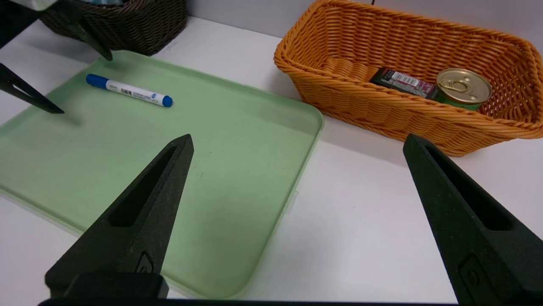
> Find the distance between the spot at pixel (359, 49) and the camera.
436 mm
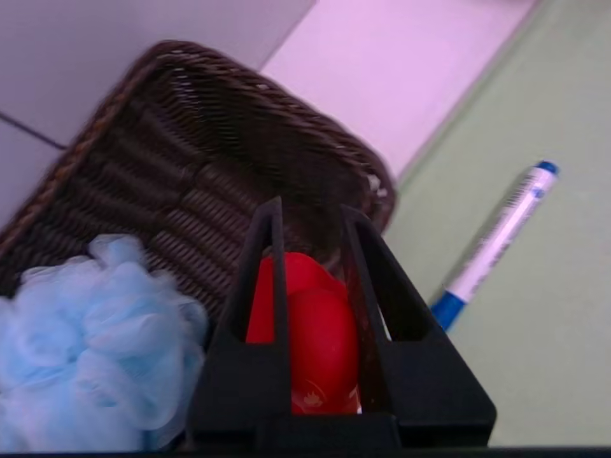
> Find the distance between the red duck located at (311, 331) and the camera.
97 mm
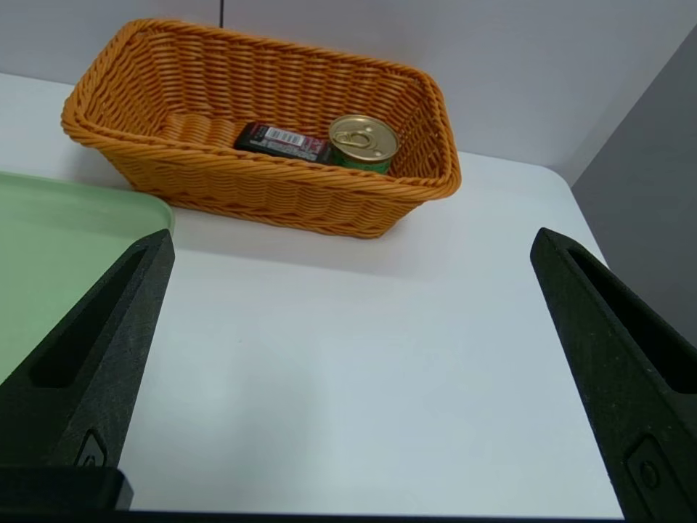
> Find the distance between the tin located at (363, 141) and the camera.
434 mm
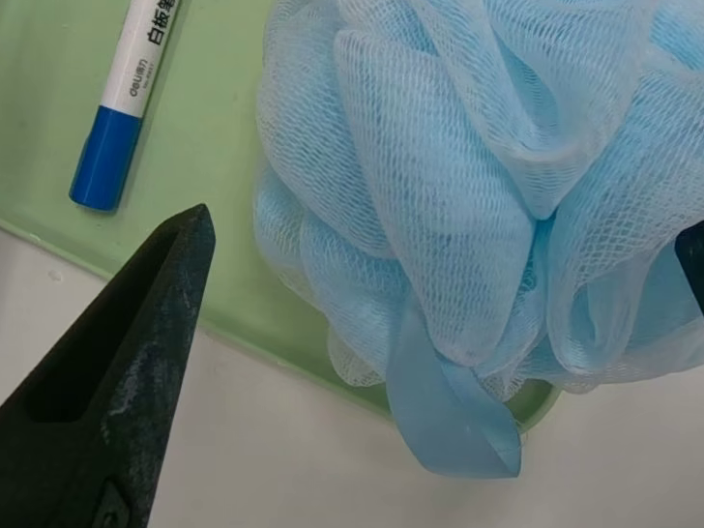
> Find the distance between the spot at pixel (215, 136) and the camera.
240 mm
